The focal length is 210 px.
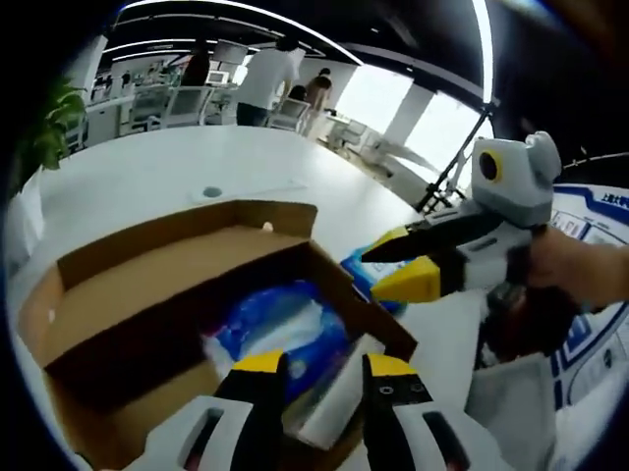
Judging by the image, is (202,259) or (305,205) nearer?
(202,259)

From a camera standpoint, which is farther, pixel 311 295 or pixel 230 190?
pixel 230 190

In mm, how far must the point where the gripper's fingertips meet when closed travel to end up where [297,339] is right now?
59

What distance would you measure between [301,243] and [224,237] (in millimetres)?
104

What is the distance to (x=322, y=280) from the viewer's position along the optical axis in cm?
21.6

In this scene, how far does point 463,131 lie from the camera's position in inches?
121.27

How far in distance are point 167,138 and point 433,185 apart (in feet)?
3.901

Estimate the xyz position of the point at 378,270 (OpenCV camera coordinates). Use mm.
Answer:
(84, 23, 317)

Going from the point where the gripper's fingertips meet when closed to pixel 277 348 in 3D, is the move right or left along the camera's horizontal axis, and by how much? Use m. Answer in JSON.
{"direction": "left", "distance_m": 0.038}

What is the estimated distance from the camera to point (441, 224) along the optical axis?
15.8 cm

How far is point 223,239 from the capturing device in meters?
0.229

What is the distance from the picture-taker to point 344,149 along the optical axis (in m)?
4.313

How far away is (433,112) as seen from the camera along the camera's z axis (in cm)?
325.8

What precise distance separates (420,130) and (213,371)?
5.011 metres

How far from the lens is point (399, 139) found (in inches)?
155.75

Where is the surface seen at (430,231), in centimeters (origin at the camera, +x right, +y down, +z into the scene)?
(9.0, -2.1, 16.0)

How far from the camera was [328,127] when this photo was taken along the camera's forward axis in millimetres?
3990

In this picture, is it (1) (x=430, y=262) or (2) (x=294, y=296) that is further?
(2) (x=294, y=296)

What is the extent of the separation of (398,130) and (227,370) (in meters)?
5.071

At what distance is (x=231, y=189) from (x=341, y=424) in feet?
1.411

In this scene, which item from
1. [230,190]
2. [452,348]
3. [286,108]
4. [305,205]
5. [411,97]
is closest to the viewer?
[305,205]

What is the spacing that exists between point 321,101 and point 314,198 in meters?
3.088

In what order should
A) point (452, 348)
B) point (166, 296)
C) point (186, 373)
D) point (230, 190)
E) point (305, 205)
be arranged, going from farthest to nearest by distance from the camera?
point (230, 190), point (452, 348), point (305, 205), point (186, 373), point (166, 296)

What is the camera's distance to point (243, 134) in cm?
68.4

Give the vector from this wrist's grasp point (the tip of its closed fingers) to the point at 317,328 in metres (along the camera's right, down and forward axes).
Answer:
(-0.004, 0.016, 0.059)

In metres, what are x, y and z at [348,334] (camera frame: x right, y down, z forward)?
(0.025, 0.085, 0.212)

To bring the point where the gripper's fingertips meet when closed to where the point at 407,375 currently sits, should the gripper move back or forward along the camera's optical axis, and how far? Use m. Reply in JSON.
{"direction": "back", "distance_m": 0.047}
